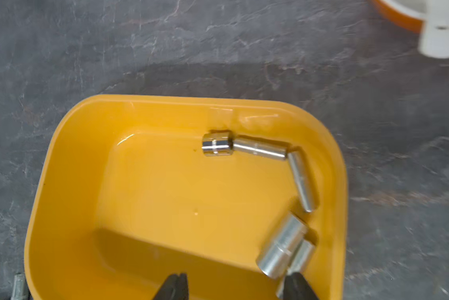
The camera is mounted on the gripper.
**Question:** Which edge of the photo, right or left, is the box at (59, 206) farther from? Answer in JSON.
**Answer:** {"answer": "right"}

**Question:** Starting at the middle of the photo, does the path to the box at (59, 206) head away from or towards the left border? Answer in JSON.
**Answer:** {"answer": "towards"}

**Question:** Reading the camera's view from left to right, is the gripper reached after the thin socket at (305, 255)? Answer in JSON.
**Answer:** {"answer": "no"}

